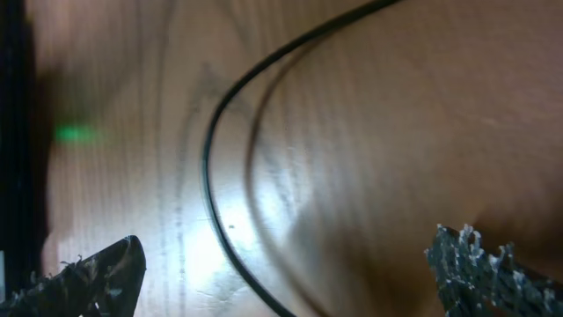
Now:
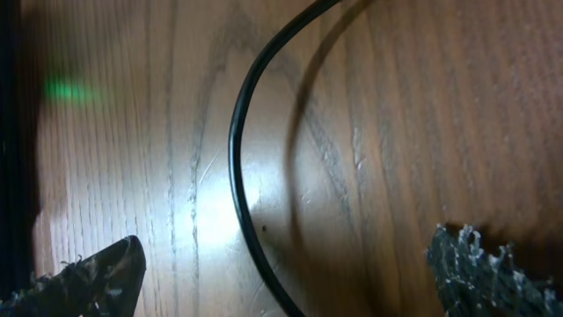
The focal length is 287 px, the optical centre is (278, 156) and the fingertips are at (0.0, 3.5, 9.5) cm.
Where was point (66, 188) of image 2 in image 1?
[72, 213]
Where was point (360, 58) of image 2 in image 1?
[292, 100]
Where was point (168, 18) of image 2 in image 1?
[156, 77]
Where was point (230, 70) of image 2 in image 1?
[203, 111]
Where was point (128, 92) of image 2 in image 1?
[126, 131]
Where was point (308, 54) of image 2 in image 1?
[256, 98]
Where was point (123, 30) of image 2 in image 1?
[121, 85]
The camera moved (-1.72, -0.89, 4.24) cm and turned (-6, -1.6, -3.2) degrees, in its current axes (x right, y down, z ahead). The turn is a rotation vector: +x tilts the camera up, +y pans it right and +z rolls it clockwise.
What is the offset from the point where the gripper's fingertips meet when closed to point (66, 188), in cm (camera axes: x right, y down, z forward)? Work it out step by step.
In image 1: (72, 213)
Lens distortion: small
With the camera's turn undone = (72, 213) rotated by (6, 1.6, 3.2) degrees = (85, 171)
Parallax in x = 85 − 66 = 19 px
Pixels from centre = 85 − 278 = -193 px
Depth = (focal length × move right − pixels from centre × move ahead) / parallax = (287 × (-1.72) − (-193) × 4.24) / 19 = (-493.64 − (-818.32)) / 19 = 324.68 / 19 = 17.1 cm
Right of the camera ≈ -12.8 cm
Down from the camera ≈ 1.9 cm
Offset = (right, down, depth) − fingertips = (-12.8, 1.9, 17.1) − (0.0, 3.5, 9.5) = (-12.8, -1.6, 7.6) cm
Is that point where the fingertips would close? no
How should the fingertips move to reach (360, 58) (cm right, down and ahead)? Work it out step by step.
In image 1: (292, 100)
Lens distortion: small
With the camera's turn undone = (292, 100) rotated by (6, 1.6, 3.2) degrees = (305, 69)
Parallax in x = 305 − 360 = -55 px
Pixels from centre = 305 − 278 = 27 px
Depth = (focal length × move right − pixels from centre × move ahead) / parallax = (287 × (-1.72) − 27 × 4.24) / (-55) = (-493.64 − 114.48) / (-55) = -608.12 / (-55) = 11.1 cm
Right of the camera = (x − centre x) × depth / focal length = (360 − 278) × 11.1 / 287 = 3.2 cm
Down from the camera = (y − centre y) × depth / focal length = (58 − 156) × 11.1 / 287 = -3.8 cm
Offset = (right, down, depth) − fingertips = (3.2, -3.8, 11.1) − (0.0, 3.5, 9.5) = (3.2, -7.3, 1.6) cm
Is that point where the fingertips would close? no
